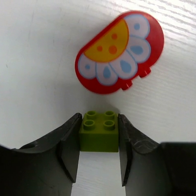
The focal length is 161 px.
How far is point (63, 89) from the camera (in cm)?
14.9
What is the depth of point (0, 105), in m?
0.16
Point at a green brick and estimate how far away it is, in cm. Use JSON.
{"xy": [98, 138], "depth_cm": 12.4}
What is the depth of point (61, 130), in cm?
10.1
